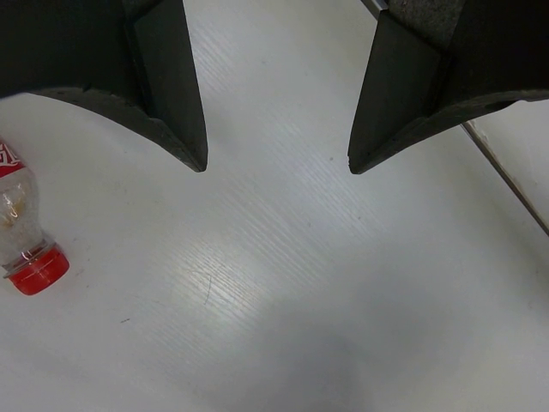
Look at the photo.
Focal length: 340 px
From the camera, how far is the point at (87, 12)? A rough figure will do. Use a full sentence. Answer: The range from the camera to the point at (87, 12) is 2in.
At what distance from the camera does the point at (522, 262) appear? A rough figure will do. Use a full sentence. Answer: The depth of the point at (522, 262) is 15in.
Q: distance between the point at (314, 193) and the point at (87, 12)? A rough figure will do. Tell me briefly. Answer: Straight-line distance, the point at (314, 193) to the point at (87, 12): 10in.
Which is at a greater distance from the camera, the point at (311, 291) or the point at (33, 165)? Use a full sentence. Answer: Given the point at (311, 291) and the point at (33, 165), the farther one from the lens is the point at (311, 291).
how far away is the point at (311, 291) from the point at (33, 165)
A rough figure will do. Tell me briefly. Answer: Straight-line distance, the point at (33, 165) to the point at (311, 291): 9in.
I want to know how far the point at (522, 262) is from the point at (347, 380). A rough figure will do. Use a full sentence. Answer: The distance from the point at (522, 262) to the point at (347, 380) is 10in.
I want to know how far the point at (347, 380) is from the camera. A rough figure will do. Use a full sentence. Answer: Relative to the camera, the point at (347, 380) sits at a depth of 12in.
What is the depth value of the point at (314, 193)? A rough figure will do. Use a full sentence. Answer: From the lens, the point at (314, 193) is about 12in away.
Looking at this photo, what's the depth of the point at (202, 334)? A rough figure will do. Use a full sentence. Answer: The camera is separated from the point at (202, 334) by 10in.
